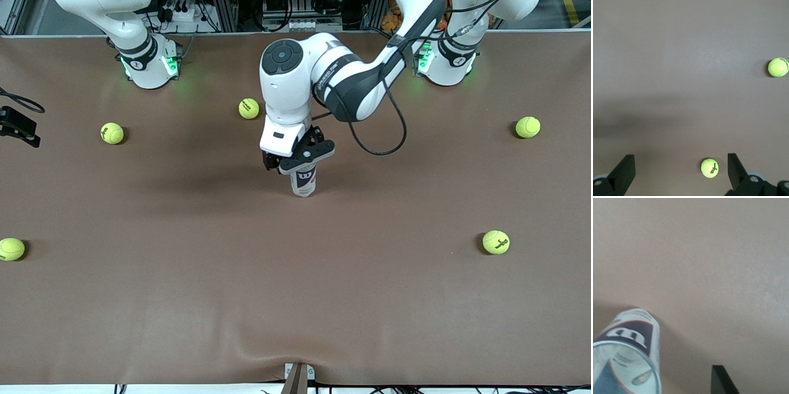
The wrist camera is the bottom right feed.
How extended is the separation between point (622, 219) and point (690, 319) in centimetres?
19.7

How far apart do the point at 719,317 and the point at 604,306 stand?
0.19 meters

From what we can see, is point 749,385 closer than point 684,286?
No

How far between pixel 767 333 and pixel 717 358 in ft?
0.30

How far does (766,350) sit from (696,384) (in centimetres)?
13.0

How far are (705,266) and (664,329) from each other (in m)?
0.12

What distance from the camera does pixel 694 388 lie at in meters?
0.40

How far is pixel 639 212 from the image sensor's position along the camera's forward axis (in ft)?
1.19

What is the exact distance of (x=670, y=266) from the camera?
37.7 centimetres

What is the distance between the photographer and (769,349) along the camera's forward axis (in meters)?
0.41

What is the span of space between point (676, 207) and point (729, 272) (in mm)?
135

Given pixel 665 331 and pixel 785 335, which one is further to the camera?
pixel 785 335

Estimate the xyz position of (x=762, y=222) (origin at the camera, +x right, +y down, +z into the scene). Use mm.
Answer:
(114, -118, 391)

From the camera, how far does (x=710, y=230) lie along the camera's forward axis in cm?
38.0

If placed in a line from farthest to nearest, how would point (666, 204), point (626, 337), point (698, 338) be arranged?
1. point (698, 338)
2. point (666, 204)
3. point (626, 337)

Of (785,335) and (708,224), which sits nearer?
(708,224)

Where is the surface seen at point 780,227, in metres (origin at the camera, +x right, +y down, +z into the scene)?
(0.143, -0.111, 0.395)

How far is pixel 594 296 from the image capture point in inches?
14.33

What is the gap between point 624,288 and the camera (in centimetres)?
37.0

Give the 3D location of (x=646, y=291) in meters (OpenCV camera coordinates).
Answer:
(-0.073, -0.007, 0.375)

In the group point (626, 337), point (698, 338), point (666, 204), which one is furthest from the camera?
point (698, 338)

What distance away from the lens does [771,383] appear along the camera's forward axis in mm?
416

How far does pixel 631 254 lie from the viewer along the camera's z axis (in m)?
0.37
